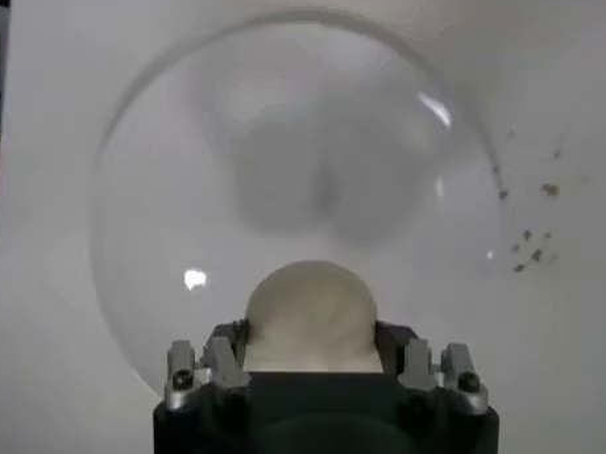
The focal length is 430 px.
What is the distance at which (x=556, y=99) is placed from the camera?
0.352 metres

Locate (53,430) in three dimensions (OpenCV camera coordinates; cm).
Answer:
(-20.2, 16.5, 33.9)

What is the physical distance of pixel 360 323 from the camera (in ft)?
0.747

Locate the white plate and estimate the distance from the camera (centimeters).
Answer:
(169, 171), 32.1 centimeters

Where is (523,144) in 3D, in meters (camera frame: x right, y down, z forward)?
(0.178, -0.067, 0.353)

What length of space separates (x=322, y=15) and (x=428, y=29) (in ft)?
0.277

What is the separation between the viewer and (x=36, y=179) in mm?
324

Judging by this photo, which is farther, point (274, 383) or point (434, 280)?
point (434, 280)

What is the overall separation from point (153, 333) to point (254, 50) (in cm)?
22.7

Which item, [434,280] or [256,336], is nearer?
[256,336]

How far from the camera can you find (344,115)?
1.089 feet

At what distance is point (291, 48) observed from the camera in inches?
12.31

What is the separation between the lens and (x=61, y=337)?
0.334 meters

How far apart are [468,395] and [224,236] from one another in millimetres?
227

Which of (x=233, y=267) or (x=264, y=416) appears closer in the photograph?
(x=264, y=416)

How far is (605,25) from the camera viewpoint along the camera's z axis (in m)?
0.350

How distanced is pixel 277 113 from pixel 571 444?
0.378 metres

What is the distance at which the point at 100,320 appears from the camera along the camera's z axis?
336 millimetres
